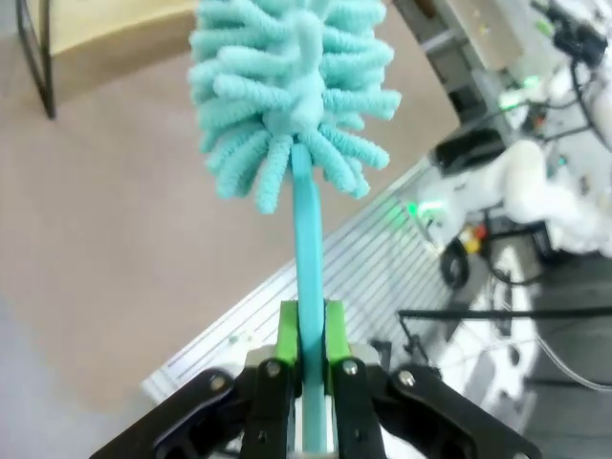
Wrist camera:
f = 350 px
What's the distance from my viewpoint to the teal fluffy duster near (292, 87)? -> 4.3 inches
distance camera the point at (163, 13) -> 13.8 inches
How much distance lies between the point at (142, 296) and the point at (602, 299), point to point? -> 138.0 inches
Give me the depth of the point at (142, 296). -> 17.9 inches
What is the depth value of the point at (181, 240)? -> 19.6 inches
